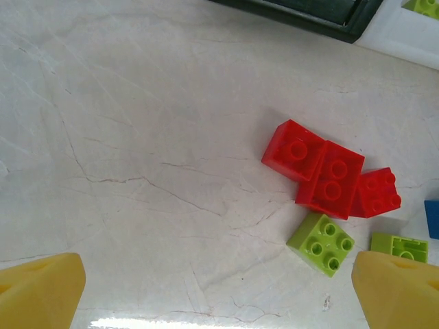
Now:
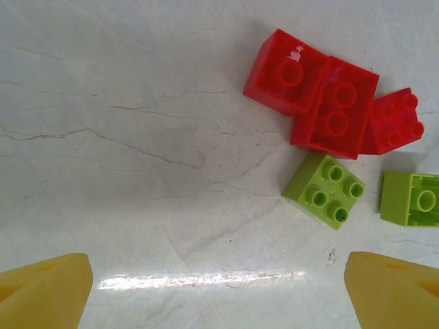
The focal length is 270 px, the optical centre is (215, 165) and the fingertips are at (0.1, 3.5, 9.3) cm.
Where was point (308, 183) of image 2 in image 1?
[308, 235]
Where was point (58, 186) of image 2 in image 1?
[115, 219]
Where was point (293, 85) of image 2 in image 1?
[300, 159]
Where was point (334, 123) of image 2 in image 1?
[329, 190]
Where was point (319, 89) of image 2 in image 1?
[318, 164]
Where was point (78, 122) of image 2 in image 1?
[137, 172]
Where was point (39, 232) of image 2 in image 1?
[94, 254]
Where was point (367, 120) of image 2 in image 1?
[355, 190]
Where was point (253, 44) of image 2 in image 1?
[270, 125]
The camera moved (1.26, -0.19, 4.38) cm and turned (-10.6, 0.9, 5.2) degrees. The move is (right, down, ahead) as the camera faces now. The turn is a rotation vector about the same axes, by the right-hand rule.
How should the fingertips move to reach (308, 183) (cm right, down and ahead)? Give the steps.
Same point in image 1: (308, 235)
Lens distortion: small
Corrected for the turn = (308, 235) rotated by (10.6, -0.9, -5.2) degrees = (304, 175)
Shift in y = 175 - 183 = -8 px, too small to triangulate
Depth ~ 14.4 cm
Right of the camera = (x - centre x) * depth / focal length = (308 - 215) * 14.4 / 270 = 5.0 cm
Down from the camera = (y - centre y) * depth / focal length = (183 - 165) * 14.4 / 270 = 1.0 cm
Offset = (right, down, depth) - fingertips = (5.0, 1.0, 14.4) - (0.1, 3.5, 9.3) = (4.9, -2.5, 5.1) cm
Between the fingers? no
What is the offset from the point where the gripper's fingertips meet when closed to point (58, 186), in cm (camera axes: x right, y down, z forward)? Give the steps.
Same point in image 1: (115, 219)
Lens distortion: small
Corrected for the turn = (115, 219) rotated by (10.6, -0.9, -5.2) degrees = (115, 177)
Shift in x = 115 - 58 = 57 px
Pixels from centre = 115 - 215 = -100 px
Depth = (focal length * move right - pixels from centre * move ahead) / shift = (270 * 1.26 - (-100) * 4.38) / 57 = (340.2 - (-438)) / 57 = 778.2 / 57 = 13.7 cm
Right of the camera = (x - centre x) * depth / focal length = (58 - 215) * 13.7 / 270 = -8.0 cm
Down from the camera = (y - centre y) * depth / focal length = (186 - 165) * 13.7 / 270 = 1.1 cm
Offset = (right, down, depth) - fingertips = (-8.0, 1.1, 13.7) - (0.1, 3.5, 9.3) = (-8.1, -2.4, 4.4) cm
Between the fingers? no
